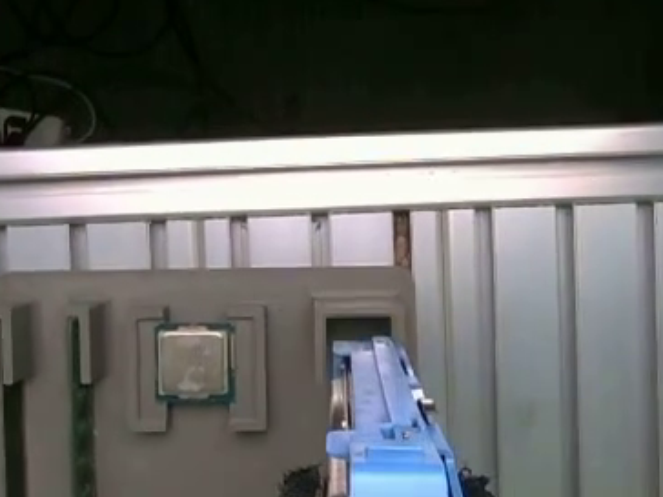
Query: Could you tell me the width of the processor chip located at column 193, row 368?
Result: 3.4 centimetres
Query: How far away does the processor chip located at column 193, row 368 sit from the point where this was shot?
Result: 33.3 centimetres
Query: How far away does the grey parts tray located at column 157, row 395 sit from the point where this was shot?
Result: 33.5 centimetres
